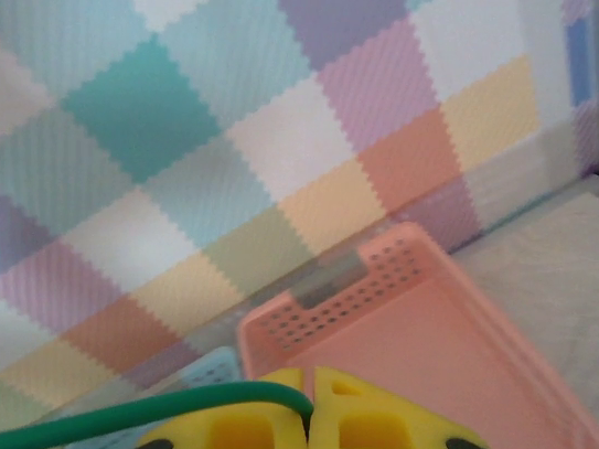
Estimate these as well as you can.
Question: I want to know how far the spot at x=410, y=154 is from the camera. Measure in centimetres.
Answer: 41.8

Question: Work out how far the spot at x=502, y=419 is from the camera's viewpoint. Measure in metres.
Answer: 0.344

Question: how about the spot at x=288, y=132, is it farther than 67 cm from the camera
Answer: no

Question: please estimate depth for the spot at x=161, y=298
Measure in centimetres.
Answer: 44.2

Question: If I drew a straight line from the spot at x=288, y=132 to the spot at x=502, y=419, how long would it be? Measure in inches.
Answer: 11.6

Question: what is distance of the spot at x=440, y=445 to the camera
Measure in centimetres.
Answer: 6.1

